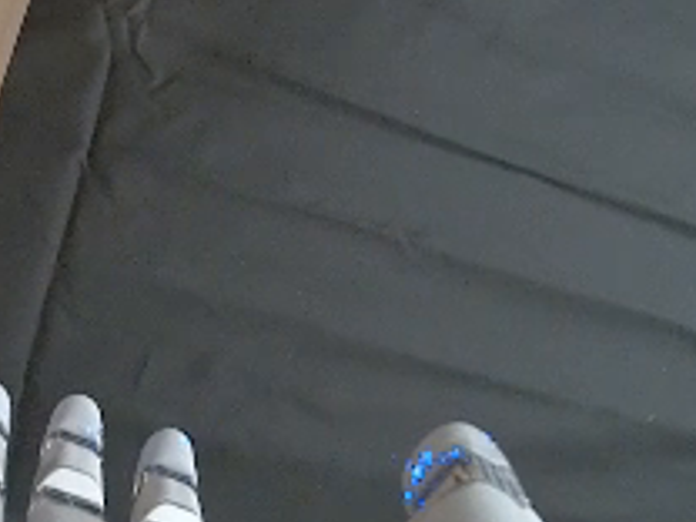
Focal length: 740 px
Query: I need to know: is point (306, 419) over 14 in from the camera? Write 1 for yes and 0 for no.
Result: 1
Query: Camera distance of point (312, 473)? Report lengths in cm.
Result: 61.0 cm
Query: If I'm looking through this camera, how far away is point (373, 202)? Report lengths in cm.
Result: 64.6 cm
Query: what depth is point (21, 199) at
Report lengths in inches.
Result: 21.1 in
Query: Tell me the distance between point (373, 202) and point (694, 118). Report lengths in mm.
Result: 278 mm
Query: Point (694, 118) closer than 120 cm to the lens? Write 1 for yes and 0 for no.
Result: 1
